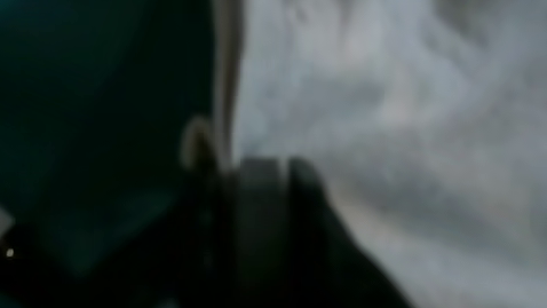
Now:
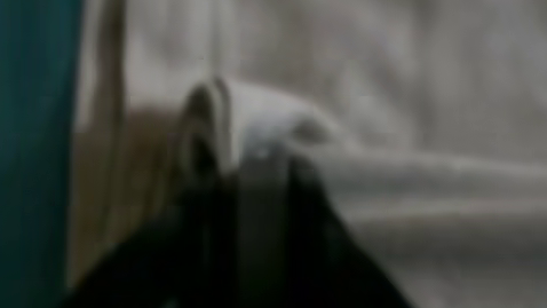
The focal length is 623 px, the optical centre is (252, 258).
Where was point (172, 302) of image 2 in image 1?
on the gripper
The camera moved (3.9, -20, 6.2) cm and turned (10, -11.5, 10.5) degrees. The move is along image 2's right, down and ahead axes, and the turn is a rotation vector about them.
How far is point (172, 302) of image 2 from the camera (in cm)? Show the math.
Match in image 1: it moves with the camera, so can't triangulate
Depth by eye ≈ 8.1 cm
